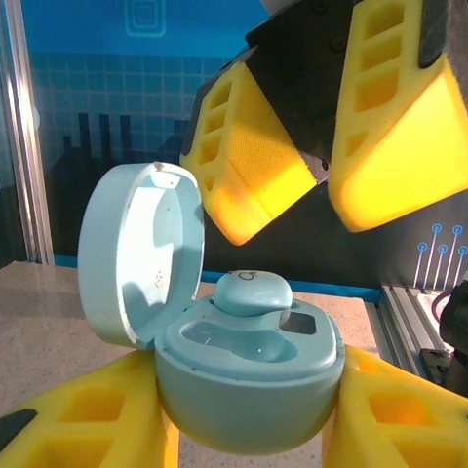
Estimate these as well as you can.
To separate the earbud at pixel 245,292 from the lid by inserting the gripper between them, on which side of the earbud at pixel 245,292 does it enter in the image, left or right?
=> left
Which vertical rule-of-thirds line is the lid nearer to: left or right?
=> left
